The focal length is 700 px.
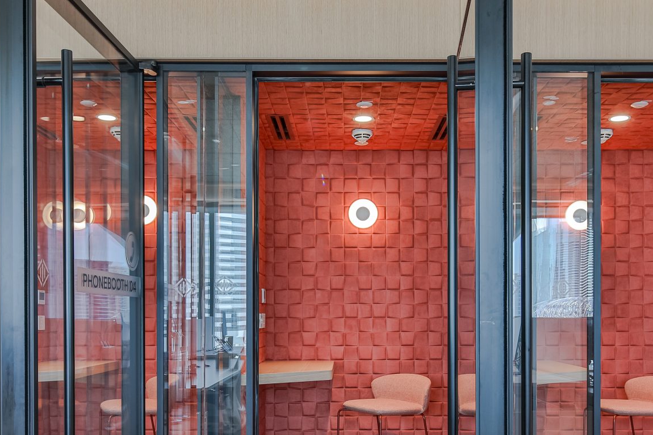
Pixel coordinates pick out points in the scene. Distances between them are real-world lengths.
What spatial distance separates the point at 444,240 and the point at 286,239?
1.22 m

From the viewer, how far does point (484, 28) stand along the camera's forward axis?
2.17 metres

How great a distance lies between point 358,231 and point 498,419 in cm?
341

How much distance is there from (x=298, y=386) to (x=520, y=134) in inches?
132

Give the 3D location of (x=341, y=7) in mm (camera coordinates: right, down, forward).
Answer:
(81, -1030, 3546)

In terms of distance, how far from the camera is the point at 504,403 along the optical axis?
2022mm

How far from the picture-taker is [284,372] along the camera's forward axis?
161 inches

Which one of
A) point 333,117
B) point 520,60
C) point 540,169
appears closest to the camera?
point 520,60

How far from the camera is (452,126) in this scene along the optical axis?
304 cm

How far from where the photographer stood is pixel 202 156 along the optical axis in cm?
353

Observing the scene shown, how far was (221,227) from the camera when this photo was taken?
3.51m

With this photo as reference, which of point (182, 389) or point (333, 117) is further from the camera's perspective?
point (333, 117)

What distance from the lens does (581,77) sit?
138 inches

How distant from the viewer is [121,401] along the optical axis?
3.11 m

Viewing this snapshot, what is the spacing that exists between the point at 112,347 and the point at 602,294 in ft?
12.0

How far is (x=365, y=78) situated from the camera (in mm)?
3676

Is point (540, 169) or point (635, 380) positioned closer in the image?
point (540, 169)

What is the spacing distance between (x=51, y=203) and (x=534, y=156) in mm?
2028

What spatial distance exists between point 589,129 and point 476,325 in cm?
180

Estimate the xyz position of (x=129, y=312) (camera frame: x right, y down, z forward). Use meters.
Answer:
(-0.89, 0.44, 3.18)

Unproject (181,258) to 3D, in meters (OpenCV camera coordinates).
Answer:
(-0.71, 0.21, 3.47)

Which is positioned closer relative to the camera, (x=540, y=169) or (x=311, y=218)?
(x=540, y=169)

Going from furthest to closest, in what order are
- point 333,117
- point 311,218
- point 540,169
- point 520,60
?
1. point 311,218
2. point 333,117
3. point 540,169
4. point 520,60
